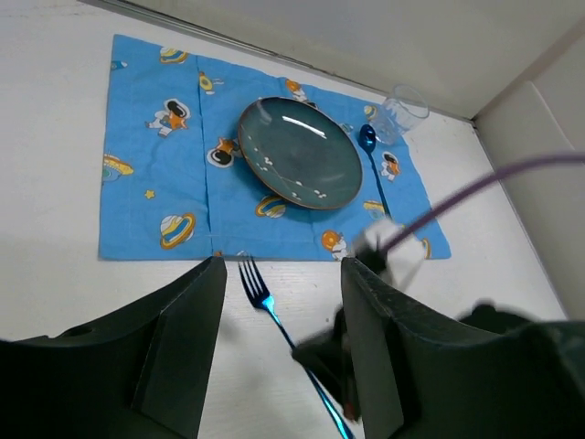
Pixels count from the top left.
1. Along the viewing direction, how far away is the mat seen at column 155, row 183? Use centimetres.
About 44 cm.
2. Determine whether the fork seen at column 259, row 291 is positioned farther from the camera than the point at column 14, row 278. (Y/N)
Y.
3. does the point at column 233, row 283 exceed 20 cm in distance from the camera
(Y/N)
Y.
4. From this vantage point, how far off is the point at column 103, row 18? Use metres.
About 0.53 m.
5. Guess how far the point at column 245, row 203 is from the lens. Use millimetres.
About 488 mm.
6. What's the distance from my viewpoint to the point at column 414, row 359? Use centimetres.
About 6 cm.
